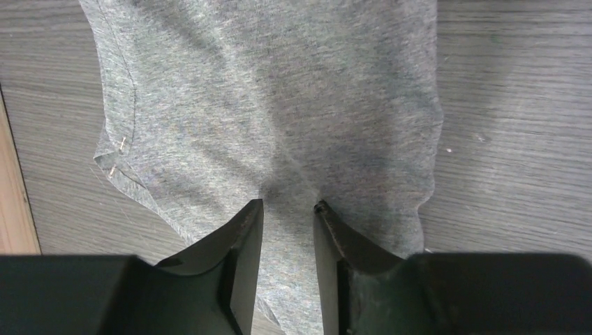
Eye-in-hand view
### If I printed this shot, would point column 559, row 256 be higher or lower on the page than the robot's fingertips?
Lower.

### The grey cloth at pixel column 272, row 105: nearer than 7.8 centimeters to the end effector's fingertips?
Yes.

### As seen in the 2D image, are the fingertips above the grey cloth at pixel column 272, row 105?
No.

